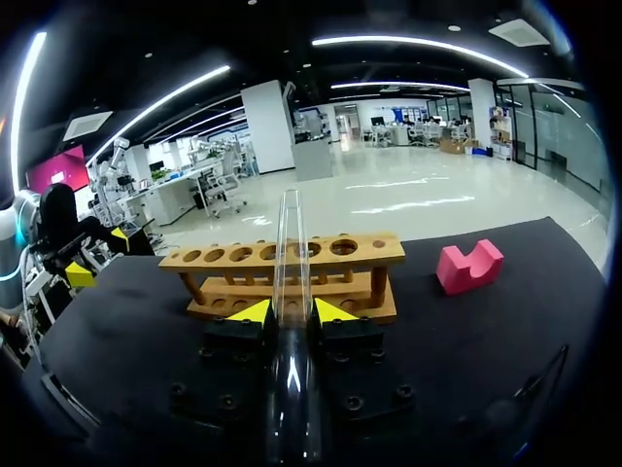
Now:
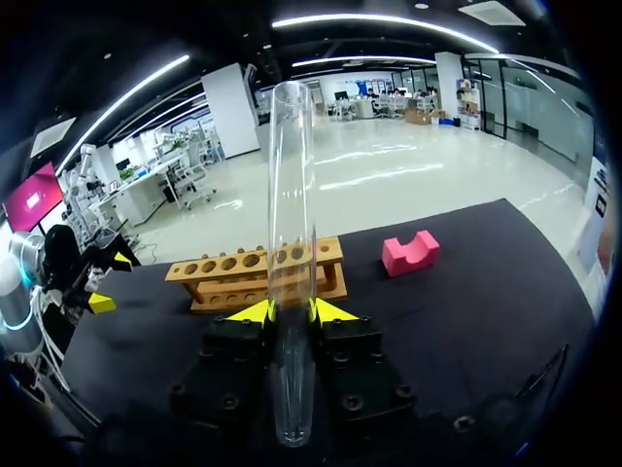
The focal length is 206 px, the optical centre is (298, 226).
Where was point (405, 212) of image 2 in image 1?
hidden
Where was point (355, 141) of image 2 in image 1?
[389, 167]
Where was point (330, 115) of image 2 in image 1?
[366, 140]
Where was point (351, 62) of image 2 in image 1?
[388, 88]
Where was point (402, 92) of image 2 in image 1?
[437, 121]
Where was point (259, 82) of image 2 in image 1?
[297, 101]
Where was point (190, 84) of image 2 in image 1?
[229, 96]
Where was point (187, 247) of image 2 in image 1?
hidden
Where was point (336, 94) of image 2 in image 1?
[373, 120]
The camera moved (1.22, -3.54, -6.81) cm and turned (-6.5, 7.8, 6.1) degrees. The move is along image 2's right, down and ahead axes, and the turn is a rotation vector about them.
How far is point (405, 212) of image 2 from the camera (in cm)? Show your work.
Match in image 1: hidden, so can't triangulate
Depth ≈ 171.9 cm
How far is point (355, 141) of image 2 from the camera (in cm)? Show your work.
Match in image 1: (389, 167)
Lens distortion: too large to triangulate
Depth ≈ 370.0 cm
